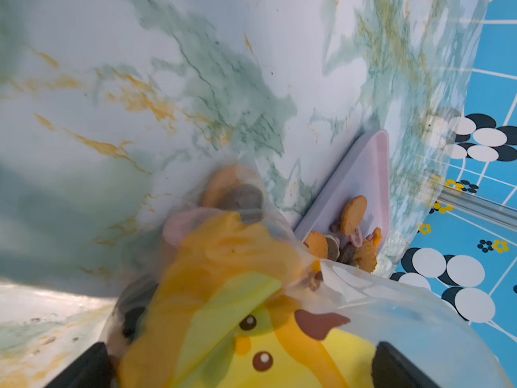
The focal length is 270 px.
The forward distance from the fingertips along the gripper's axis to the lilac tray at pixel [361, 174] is 0.21 metres.
